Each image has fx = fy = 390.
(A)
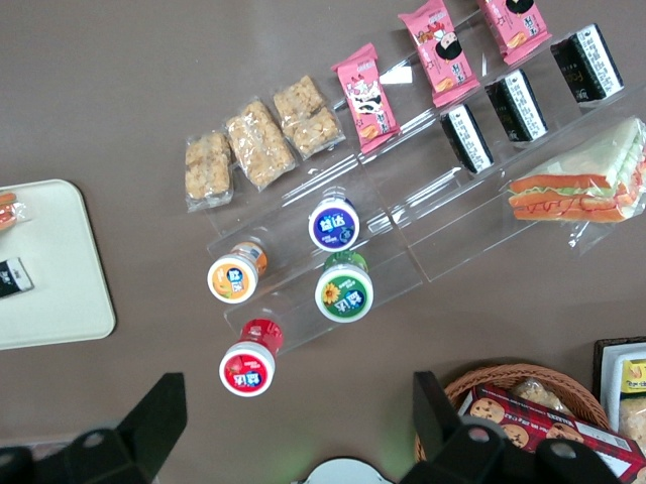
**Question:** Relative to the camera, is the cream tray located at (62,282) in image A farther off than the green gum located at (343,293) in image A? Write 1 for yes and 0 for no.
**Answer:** 1

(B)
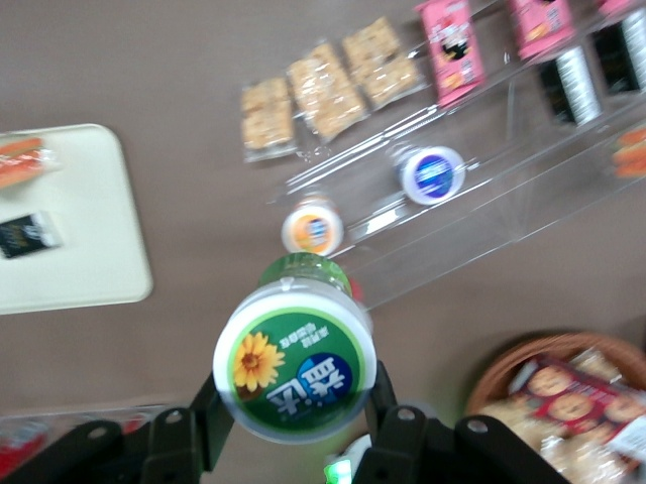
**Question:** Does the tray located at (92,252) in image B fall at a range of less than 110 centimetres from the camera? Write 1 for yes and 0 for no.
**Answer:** 1

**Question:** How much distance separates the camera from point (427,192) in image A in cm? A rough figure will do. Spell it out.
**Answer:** fifty-seven centimetres

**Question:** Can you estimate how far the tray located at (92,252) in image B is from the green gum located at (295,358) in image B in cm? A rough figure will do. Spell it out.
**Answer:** fifty-seven centimetres

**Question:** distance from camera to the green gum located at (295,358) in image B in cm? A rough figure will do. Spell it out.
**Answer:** thirteen centimetres

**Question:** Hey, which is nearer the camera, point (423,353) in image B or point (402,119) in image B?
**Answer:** point (402,119) in image B

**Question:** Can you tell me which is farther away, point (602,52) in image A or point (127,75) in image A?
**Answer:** point (127,75) in image A

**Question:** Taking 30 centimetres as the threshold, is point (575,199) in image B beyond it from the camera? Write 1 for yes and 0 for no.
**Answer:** 1

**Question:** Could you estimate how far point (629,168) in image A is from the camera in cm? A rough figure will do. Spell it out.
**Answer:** thirty-three centimetres

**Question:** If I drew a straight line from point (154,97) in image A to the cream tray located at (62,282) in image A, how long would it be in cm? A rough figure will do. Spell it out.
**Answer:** thirty-four centimetres

